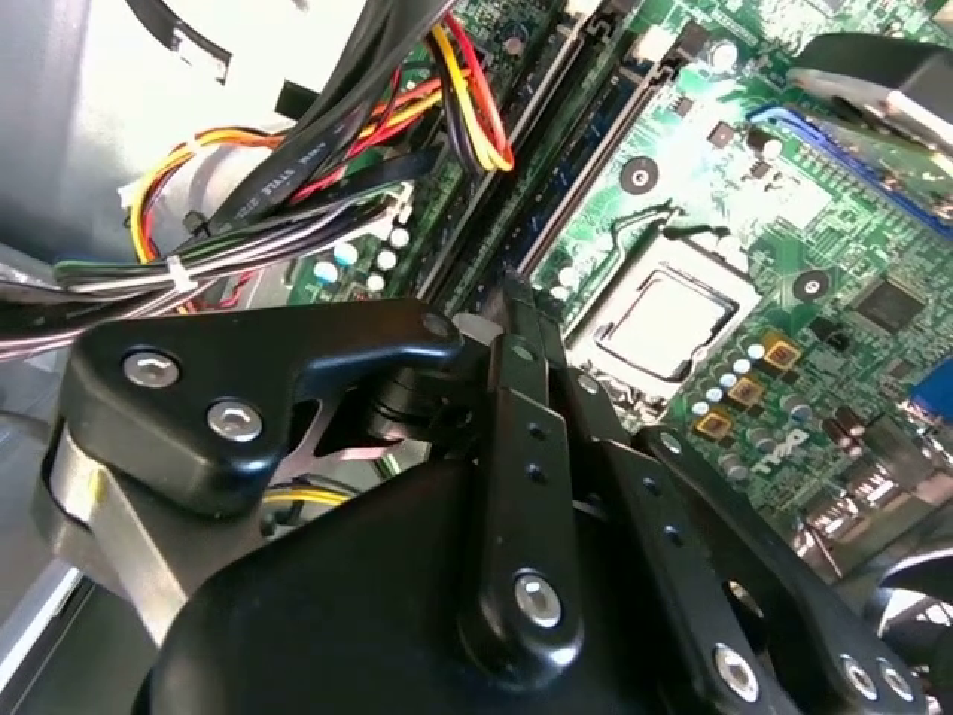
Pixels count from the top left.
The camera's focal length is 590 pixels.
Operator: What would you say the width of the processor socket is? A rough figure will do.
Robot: The span of the processor socket from edge to edge is 0.05 meters.
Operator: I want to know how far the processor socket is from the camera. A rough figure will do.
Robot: Along the camera's viewing axis, the processor socket is 0.20 meters out.
